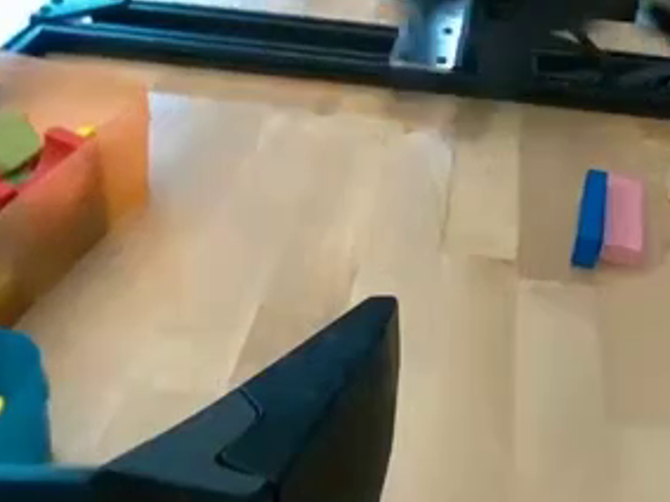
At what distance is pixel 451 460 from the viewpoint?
353 mm

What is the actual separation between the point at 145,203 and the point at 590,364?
288mm

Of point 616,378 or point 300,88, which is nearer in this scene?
point 616,378

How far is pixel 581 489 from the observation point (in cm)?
33.8

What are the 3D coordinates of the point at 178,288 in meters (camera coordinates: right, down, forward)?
(-0.084, 0.020, 0.443)

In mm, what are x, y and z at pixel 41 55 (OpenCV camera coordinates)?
(-230, -157, 643)

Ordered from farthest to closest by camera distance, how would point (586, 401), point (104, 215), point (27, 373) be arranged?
point (104, 215)
point (586, 401)
point (27, 373)

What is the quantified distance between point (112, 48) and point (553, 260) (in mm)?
396

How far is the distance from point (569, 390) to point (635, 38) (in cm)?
39.9

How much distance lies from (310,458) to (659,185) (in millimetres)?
495

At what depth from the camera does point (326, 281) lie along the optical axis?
1.456 ft

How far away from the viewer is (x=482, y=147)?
0.542m

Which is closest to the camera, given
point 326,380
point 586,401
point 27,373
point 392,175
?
point 326,380

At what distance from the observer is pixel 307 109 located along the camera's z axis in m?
0.582

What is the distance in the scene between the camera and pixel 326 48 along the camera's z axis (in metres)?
0.628

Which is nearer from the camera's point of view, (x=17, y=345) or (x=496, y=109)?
(x=17, y=345)

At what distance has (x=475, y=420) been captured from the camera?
1.209 feet

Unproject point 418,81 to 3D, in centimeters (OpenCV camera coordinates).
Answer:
(6.7, -13.4, 59.5)

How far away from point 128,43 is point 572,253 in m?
0.391

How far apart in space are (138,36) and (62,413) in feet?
1.166

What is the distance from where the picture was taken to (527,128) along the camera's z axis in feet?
1.839

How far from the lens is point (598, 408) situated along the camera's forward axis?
0.369 m

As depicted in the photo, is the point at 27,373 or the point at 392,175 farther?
the point at 392,175
